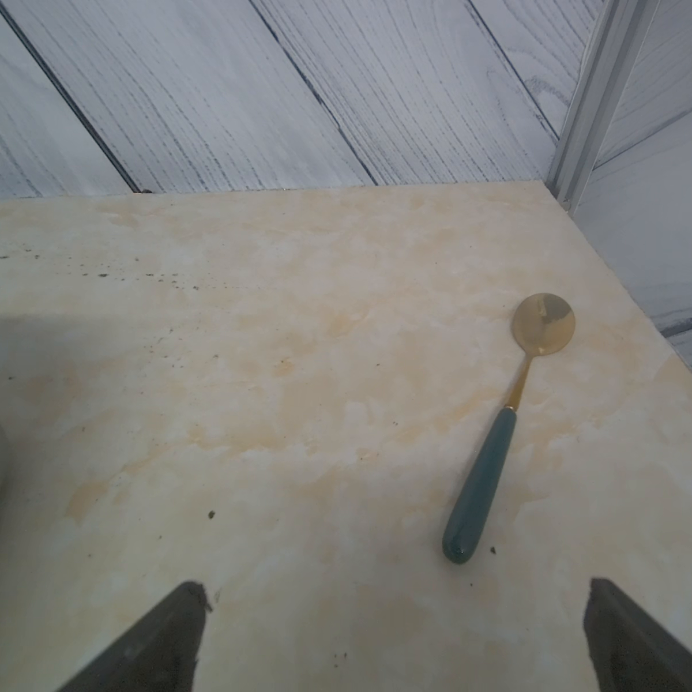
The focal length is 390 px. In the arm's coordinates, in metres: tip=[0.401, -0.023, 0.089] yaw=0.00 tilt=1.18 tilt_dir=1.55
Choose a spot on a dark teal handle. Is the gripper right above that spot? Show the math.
Dark teal handle: at (476, 496)
Spot straight below the gripper: (389, 642)
Error right in the image ~ 0.040 m
Error up in the image ~ 0.053 m
Image right, in the arm's axes = (cos(yaw), sin(yaw)) = (cos(0.00), sin(0.00)) = (1.000, 0.000)
Image up, in the arm's axes = (-sin(yaw), cos(yaw)) = (0.000, 1.000)
Move = error right * image right + error up * image up = 0.040 * (1.000, 0.000) + 0.053 * (0.000, 1.000) = (0.040, 0.053) m
New position = tip + move = (0.401, -0.023) + (0.040, 0.053) = (0.441, 0.030) m
Distance to move = sqrt(0.040**2 + 0.053**2) = 0.066 m
Lined up (within 0.02 m)? 0.066 >= 0.02, so no
